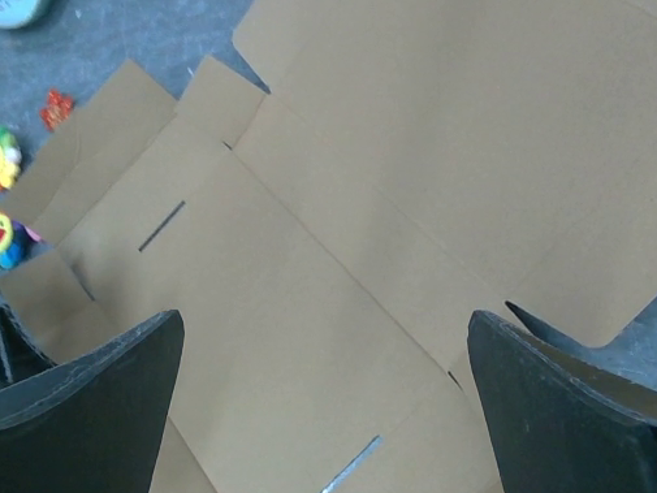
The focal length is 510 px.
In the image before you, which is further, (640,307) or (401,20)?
(401,20)

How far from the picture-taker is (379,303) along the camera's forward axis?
0.354m

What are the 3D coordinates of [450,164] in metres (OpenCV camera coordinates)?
(0.087, -0.058, 0.362)

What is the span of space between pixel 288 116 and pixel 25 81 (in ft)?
1.197

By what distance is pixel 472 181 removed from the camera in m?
0.352

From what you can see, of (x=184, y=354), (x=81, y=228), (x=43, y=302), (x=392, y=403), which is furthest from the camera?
(x=81, y=228)

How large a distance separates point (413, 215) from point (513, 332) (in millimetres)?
246

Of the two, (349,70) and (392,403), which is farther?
(349,70)

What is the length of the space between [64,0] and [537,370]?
688 millimetres

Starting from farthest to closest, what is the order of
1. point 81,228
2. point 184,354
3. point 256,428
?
point 81,228, point 184,354, point 256,428

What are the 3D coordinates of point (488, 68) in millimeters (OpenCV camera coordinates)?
(116, -129, 366)

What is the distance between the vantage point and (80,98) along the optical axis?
54.1 cm

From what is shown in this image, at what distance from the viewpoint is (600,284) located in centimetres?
30.5

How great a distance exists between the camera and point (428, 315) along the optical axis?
1.112ft

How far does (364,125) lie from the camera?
1.302 ft

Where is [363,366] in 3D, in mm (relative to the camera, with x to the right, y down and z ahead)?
(24, 82, 346)

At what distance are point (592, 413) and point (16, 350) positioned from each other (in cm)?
35.5

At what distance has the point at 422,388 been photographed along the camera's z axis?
328mm

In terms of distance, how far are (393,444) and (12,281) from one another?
13.42 inches

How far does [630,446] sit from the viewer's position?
0.070 metres

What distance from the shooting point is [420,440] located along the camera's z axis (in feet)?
1.050

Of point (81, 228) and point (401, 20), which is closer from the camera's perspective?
point (401, 20)

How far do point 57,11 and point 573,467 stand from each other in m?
0.702
